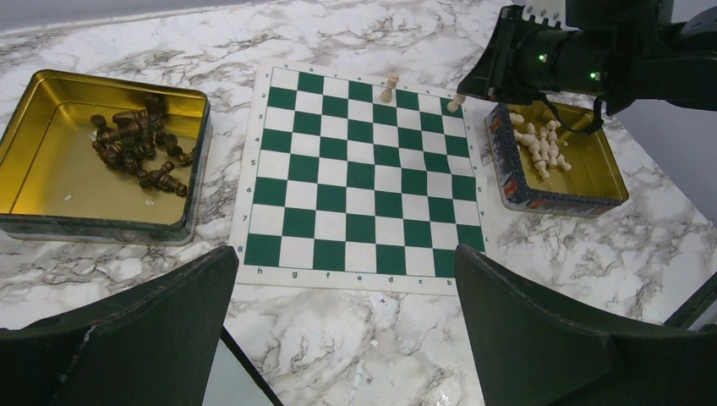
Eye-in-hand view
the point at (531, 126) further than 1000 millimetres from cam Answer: No.
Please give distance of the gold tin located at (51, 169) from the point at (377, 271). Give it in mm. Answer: 370 millimetres.
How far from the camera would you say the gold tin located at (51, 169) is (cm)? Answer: 38.5 centimetres.
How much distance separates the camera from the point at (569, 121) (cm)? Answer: 60.2 centimetres.
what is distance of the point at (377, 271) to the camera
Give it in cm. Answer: 42.9 centimetres.
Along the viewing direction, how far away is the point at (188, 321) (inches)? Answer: 4.2 inches.
